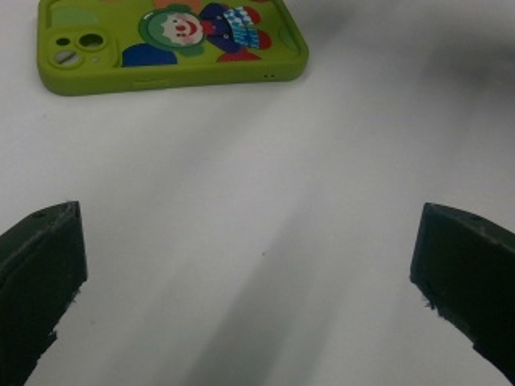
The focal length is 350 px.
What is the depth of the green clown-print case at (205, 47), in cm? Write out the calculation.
Physical size: about 14.6 cm
Endpoints: (37, 47), (306, 47)
Apparent size = 306 - 37 = 269 px
Depth = focal length * physical size / apparent size = 350 * 14.6 / 269 = 19.0 cm
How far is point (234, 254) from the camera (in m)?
0.144
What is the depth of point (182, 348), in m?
0.124
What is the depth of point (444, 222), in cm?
7.6
